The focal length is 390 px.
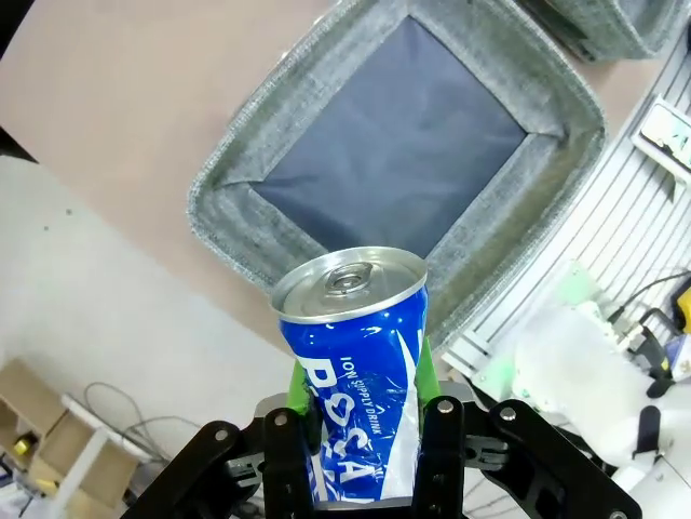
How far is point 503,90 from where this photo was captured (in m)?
0.312

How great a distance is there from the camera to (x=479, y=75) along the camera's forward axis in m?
0.309

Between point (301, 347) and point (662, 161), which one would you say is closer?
point (301, 347)

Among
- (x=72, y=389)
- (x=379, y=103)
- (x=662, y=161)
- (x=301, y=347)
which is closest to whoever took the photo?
(x=301, y=347)

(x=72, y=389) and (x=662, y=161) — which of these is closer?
(x=662, y=161)

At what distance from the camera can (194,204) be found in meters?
0.254

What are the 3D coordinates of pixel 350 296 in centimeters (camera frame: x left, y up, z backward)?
(-0.1, -1.0, -12.3)

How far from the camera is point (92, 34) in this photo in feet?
0.914

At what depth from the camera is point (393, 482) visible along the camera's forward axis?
121 mm

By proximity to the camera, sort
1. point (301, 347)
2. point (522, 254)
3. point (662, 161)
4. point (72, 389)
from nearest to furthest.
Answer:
point (301, 347)
point (522, 254)
point (662, 161)
point (72, 389)

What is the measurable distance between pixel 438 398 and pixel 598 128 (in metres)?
0.286

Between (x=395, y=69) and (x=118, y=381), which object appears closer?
(x=395, y=69)

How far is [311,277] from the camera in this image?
0.141 metres

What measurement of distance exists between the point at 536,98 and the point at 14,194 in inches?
64.22

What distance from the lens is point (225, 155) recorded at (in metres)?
0.257

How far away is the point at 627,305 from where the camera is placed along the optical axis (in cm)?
53.5

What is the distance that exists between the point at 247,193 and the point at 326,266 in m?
0.202

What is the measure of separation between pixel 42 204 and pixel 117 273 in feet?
1.326

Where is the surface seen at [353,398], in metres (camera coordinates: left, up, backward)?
(-0.002, -0.041, -0.117)

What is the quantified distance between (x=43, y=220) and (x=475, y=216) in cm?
146.5

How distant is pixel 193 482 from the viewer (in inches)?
3.37

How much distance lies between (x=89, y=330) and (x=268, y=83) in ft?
4.742

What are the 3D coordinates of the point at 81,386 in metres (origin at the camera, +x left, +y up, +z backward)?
(1.121, -0.512, -1.342)
